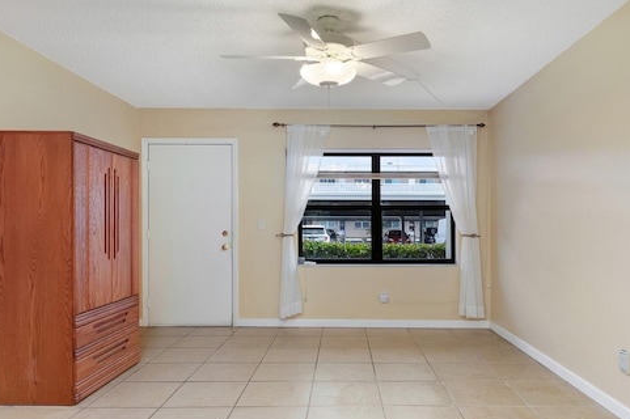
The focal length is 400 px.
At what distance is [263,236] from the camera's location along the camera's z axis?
445 cm

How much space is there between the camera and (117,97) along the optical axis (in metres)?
4.25

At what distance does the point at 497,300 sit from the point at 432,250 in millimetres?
875

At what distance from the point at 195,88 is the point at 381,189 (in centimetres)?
216

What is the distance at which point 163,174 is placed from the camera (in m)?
4.57

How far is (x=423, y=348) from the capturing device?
3525 millimetres

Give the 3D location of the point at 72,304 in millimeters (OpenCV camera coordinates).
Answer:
(-1523, 608, 2641)

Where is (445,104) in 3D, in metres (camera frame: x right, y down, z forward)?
(1.40, -1.11, 4.12)

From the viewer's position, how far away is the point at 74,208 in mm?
2673

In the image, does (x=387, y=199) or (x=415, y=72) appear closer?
(x=415, y=72)

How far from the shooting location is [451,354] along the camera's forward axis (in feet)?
11.0

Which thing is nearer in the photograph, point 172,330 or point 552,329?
point 552,329

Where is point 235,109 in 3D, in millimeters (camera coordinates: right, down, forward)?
(-865, -1103, 4531)

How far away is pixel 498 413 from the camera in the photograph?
2.26 m

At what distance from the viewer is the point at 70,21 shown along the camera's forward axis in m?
2.71

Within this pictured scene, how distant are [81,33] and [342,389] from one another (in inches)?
118

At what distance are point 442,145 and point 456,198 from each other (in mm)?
598

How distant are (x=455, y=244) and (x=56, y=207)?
367cm

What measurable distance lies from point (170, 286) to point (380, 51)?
346 centimetres

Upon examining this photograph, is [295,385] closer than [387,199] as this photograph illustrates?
Yes

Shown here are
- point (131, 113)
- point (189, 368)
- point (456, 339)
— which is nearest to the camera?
point (189, 368)

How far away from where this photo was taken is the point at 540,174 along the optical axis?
3117 mm

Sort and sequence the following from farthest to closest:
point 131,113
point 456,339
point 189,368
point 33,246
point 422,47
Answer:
point 131,113 → point 456,339 → point 189,368 → point 33,246 → point 422,47
